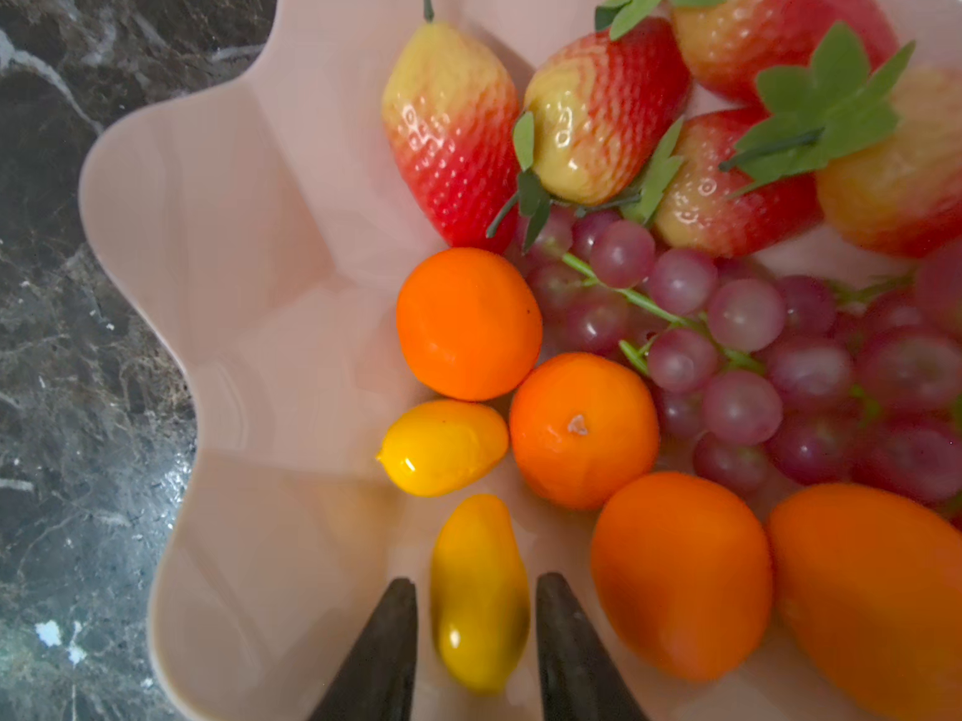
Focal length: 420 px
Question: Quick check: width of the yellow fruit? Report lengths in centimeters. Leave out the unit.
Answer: 2.1

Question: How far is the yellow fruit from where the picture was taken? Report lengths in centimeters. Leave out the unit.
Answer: 8.8

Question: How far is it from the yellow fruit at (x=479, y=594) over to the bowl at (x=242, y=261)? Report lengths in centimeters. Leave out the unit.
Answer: 9.6

